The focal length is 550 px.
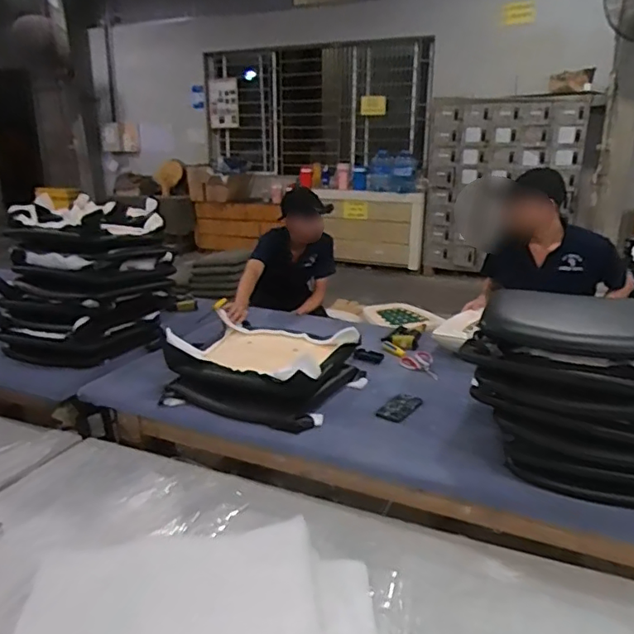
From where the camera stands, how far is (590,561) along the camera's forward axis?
48.66 inches

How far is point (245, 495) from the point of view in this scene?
1458 mm

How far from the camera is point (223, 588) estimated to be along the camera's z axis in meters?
1.07

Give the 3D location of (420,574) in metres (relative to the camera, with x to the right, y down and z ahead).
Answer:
(0.222, 0.552, 1.183)

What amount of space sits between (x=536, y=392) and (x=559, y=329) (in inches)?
5.80

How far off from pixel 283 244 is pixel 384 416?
45.00 inches

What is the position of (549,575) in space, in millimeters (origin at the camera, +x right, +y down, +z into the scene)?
(509, 565, 1208)

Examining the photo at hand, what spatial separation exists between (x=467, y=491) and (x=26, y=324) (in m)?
1.52

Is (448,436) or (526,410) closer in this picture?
(526,410)

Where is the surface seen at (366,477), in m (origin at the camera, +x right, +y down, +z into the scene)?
(0.132, 0.431, 1.487)

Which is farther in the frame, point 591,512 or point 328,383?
point 328,383

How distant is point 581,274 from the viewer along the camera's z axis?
210.4 centimetres

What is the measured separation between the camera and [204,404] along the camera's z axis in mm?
1628

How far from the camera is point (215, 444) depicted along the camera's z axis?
1.62m

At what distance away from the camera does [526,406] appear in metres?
1.24

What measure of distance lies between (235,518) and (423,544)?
0.46 m

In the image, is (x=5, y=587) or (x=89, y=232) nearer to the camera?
(x=5, y=587)

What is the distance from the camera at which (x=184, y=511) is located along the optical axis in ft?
4.55

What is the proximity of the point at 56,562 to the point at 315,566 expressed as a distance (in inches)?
21.93

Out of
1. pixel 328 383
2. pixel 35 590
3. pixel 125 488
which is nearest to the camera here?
pixel 35 590

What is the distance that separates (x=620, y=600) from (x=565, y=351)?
521 millimetres

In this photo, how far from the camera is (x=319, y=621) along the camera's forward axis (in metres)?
1.01

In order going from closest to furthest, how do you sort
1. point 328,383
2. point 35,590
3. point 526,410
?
point 35,590 < point 526,410 < point 328,383
